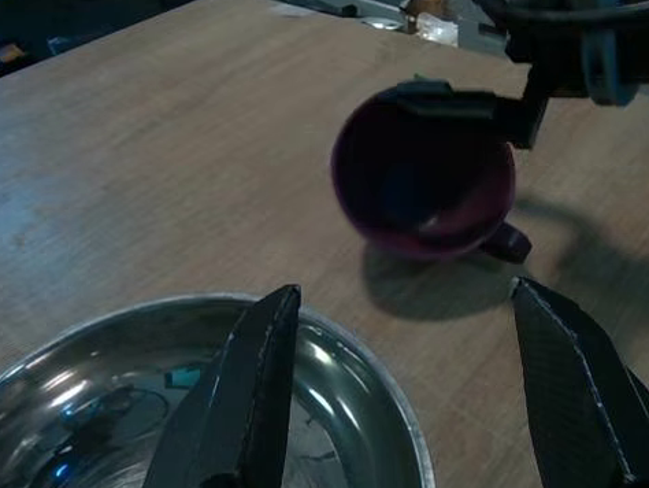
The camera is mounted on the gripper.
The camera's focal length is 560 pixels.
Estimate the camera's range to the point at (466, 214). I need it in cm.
30.9 centimeters
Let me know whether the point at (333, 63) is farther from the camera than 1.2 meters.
no
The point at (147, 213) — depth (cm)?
39.7 centimeters
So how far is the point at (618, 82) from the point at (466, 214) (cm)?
10.4 centimeters
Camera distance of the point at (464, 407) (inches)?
10.4 inches
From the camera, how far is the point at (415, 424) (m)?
0.187 meters
